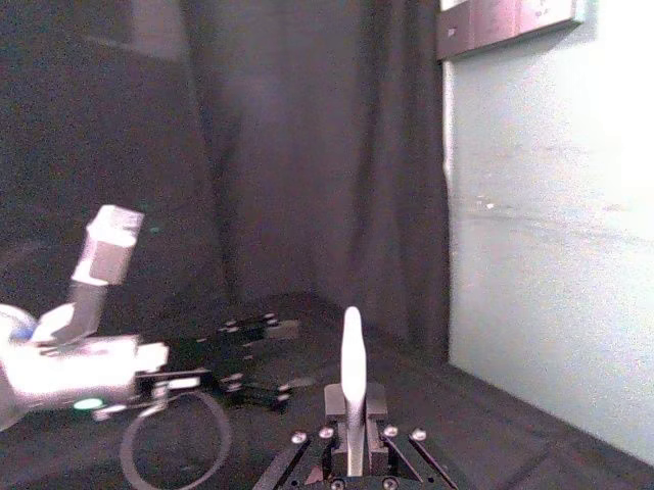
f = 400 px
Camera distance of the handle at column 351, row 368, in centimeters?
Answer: Approx. 14.6 cm
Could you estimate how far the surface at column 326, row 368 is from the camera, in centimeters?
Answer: Approx. 57.2 cm
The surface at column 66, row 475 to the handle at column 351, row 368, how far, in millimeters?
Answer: Approx. 412 mm
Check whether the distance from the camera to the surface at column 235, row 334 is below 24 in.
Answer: Yes
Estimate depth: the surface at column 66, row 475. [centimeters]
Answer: Approx. 39.8 cm
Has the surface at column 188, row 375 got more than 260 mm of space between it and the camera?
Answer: Yes
